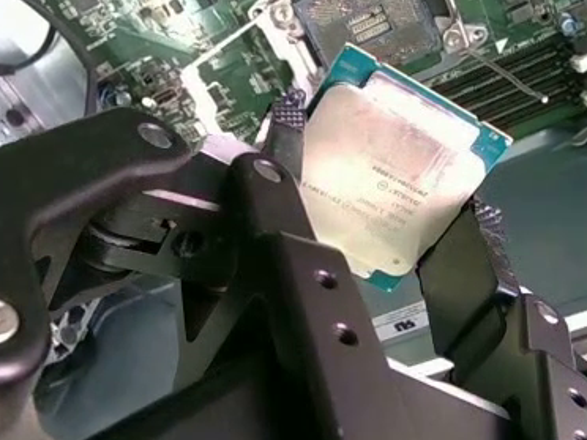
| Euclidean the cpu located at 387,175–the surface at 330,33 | 0.19 meters |
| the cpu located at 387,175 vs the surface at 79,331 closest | the cpu located at 387,175 |
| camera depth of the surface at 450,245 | 0.14 meters |
